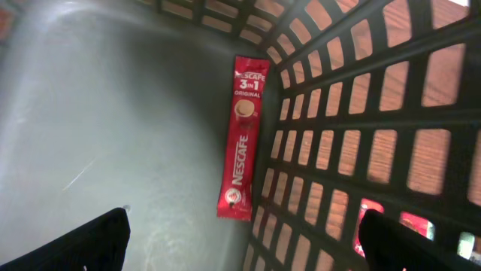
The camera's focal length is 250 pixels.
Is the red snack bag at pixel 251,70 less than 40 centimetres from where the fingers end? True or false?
True.
